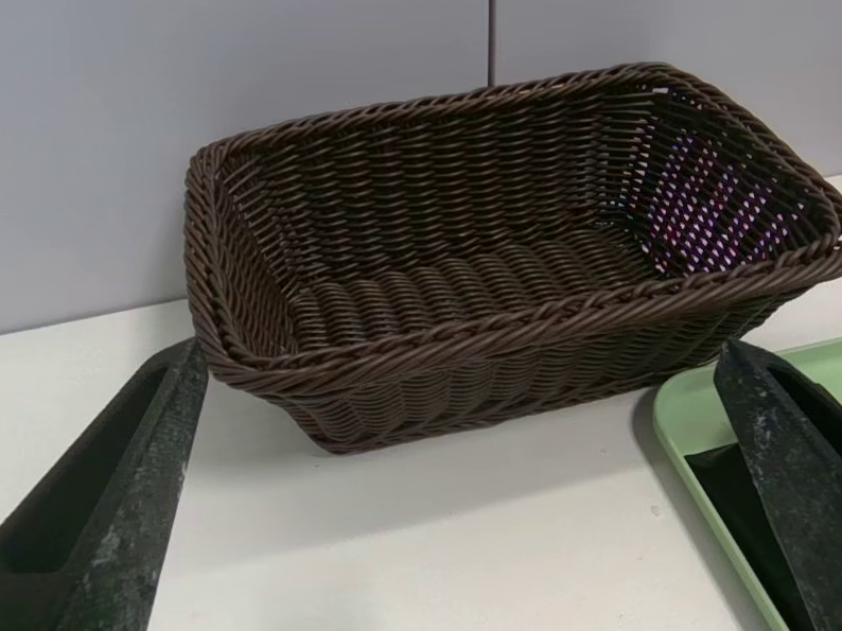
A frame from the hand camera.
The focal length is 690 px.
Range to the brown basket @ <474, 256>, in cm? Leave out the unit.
44.5
